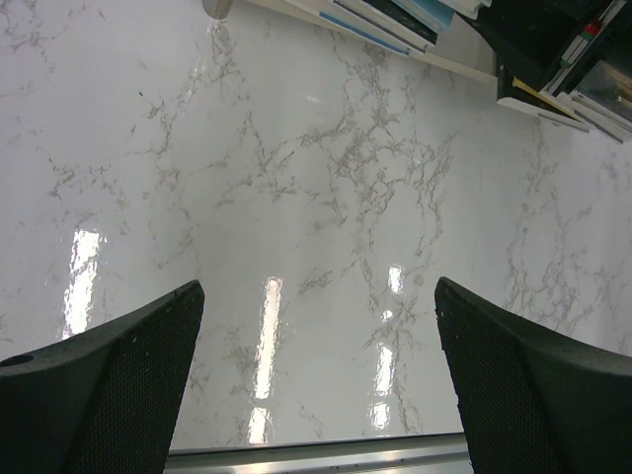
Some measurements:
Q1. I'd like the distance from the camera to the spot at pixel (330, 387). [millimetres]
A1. About 379 mm.

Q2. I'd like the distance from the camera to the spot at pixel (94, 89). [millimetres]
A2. About 301 mm.

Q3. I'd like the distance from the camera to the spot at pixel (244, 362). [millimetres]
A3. About 345 mm.

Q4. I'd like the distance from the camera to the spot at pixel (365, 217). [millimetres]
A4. About 400 mm.

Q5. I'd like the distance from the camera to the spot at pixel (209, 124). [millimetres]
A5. About 337 mm.

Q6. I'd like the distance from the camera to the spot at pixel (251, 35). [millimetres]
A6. About 354 mm.

